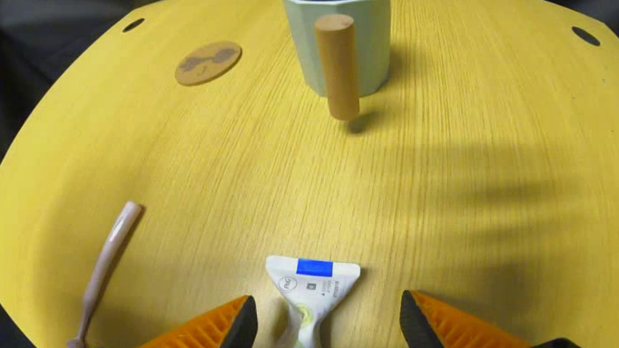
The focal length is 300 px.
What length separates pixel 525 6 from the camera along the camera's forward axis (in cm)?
29.8

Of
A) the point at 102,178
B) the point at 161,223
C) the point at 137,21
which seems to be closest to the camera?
the point at 161,223

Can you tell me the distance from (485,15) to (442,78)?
193mm

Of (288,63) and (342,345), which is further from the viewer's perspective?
(288,63)

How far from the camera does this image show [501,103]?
0.22 meters

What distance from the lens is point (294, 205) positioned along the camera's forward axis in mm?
206

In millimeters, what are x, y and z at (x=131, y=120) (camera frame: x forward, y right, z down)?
(300, -216, -75)

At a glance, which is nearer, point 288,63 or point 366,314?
point 366,314

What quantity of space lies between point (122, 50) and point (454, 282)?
0.64m

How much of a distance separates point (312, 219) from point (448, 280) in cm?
10.2

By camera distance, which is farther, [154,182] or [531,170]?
[154,182]

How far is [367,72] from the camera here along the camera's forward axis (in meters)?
0.22

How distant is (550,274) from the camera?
14.0 centimetres

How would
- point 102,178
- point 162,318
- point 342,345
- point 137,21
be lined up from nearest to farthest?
1. point 342,345
2. point 162,318
3. point 102,178
4. point 137,21

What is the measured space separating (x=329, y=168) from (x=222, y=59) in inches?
8.49

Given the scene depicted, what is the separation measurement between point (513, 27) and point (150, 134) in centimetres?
47.4

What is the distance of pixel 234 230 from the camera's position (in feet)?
0.67

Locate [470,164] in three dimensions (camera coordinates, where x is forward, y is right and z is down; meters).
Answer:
(0.196, 0.121, -0.009)

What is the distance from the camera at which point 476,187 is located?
186mm

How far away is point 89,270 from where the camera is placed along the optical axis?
0.690ft

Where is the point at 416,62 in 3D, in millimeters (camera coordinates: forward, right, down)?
(262, 106, -130)

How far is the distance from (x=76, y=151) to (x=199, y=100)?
21.2 centimetres

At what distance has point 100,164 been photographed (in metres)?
0.28
